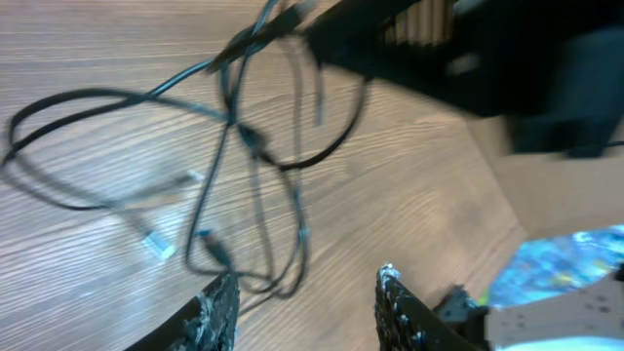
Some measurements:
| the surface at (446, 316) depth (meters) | 0.579 |
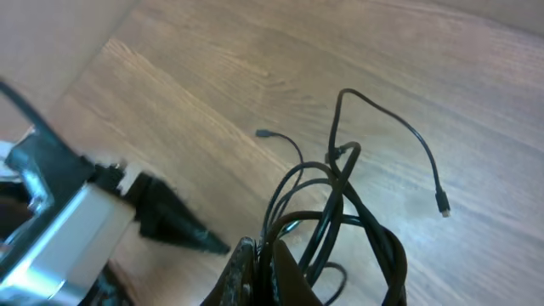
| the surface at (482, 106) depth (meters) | 0.402 |
